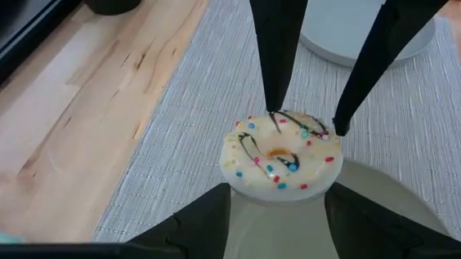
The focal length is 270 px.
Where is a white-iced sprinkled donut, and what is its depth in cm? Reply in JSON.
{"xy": [282, 158], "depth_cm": 9.7}
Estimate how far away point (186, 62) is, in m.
0.34
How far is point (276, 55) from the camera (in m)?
0.11
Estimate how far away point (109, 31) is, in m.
0.37
